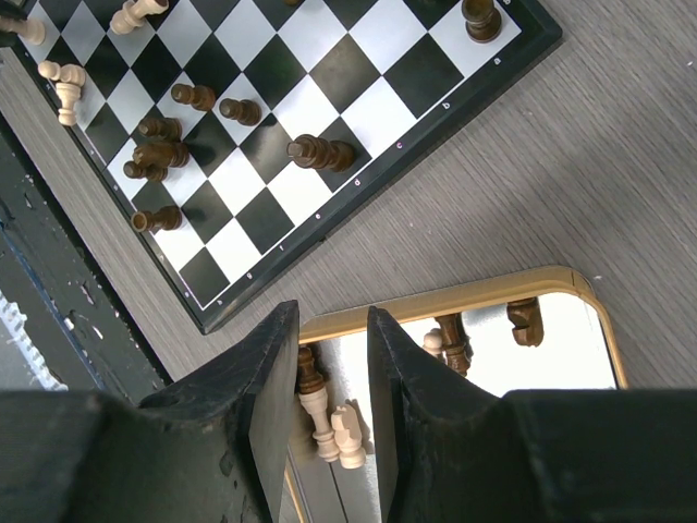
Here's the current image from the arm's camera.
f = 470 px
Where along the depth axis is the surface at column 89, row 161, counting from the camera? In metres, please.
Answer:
That's 0.344 metres.
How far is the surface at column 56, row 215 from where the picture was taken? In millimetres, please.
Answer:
The surface at column 56, row 215 sits about 389 millimetres away.
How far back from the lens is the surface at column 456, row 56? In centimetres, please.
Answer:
24.2 centimetres.
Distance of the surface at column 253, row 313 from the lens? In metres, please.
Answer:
It's about 0.331 metres away.
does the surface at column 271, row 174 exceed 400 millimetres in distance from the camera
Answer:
No.
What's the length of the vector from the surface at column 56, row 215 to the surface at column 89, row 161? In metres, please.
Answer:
Close to 0.078 metres.
